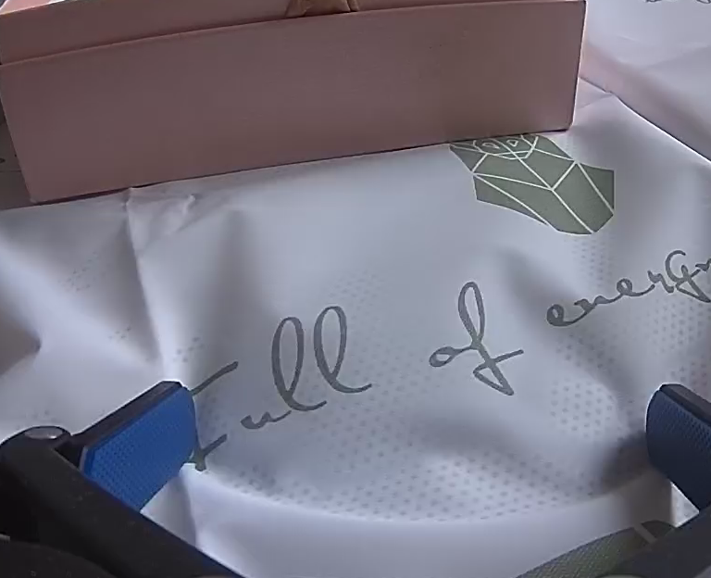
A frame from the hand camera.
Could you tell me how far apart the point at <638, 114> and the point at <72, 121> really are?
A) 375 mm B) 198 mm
B

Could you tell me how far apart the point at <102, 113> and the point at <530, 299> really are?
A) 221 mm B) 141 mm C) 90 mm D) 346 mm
B

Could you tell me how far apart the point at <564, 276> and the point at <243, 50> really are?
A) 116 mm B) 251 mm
A

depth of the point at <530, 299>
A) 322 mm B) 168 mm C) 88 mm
B

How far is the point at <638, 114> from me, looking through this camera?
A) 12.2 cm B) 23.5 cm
B

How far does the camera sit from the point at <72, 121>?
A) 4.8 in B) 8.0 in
B

